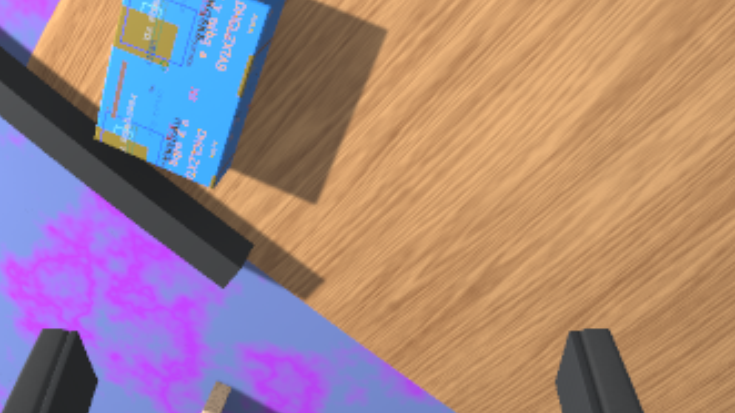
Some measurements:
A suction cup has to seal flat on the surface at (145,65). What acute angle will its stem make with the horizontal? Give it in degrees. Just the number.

90

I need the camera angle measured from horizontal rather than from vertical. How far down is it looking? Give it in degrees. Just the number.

59

